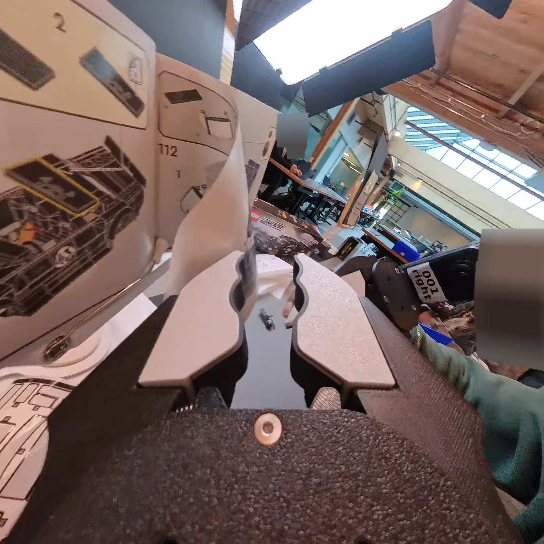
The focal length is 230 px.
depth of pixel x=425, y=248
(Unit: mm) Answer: About 4742 mm
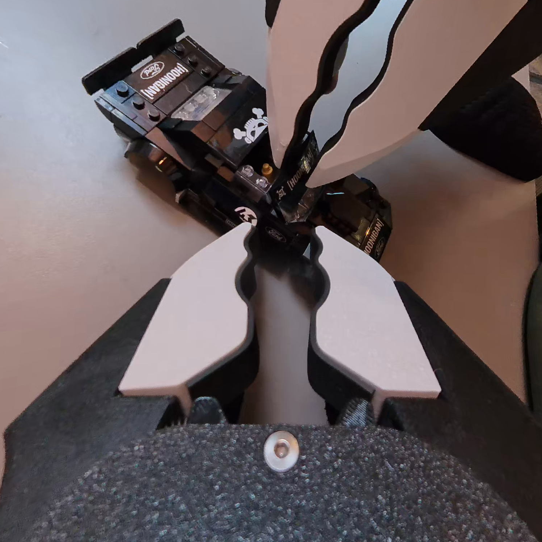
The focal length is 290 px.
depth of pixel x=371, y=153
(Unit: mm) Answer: About 112 mm
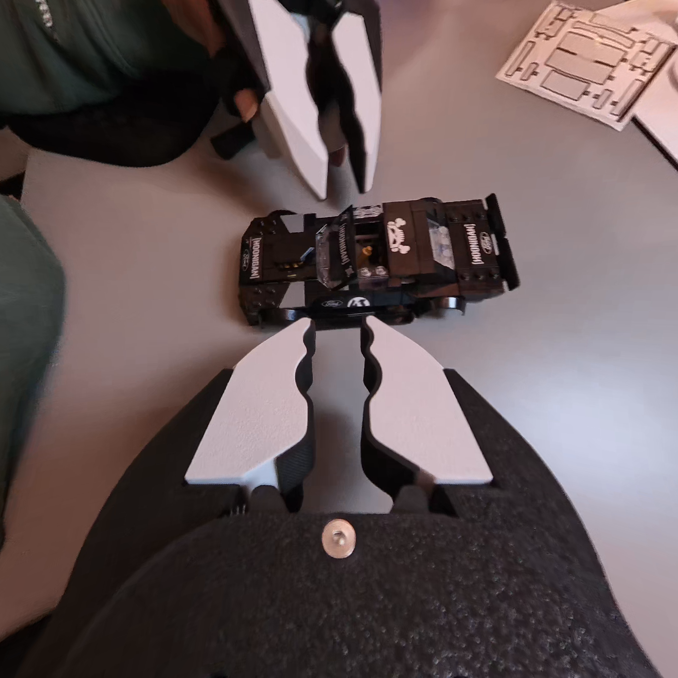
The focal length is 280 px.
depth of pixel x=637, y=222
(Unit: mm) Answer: About 195 mm
